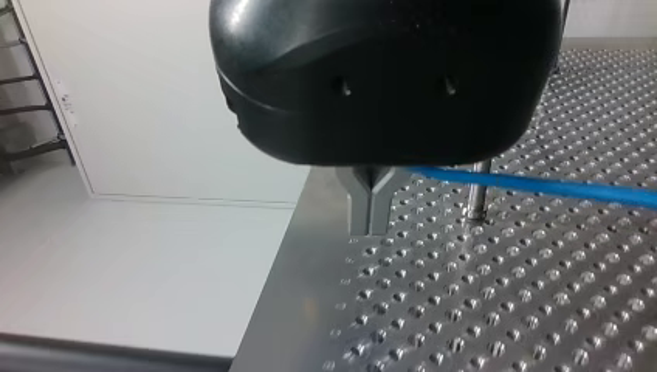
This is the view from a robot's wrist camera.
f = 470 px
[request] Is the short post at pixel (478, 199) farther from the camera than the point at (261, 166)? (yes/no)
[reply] No
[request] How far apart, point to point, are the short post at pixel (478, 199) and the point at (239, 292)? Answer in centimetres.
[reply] 102.4 cm or so.
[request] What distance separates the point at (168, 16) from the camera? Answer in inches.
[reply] 48.9 in from the camera.
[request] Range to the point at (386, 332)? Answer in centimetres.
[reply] It's about 25.3 cm away.
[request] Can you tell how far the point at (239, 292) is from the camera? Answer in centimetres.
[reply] It's roughly 125.8 cm from the lens.
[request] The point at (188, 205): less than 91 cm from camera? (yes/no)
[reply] No
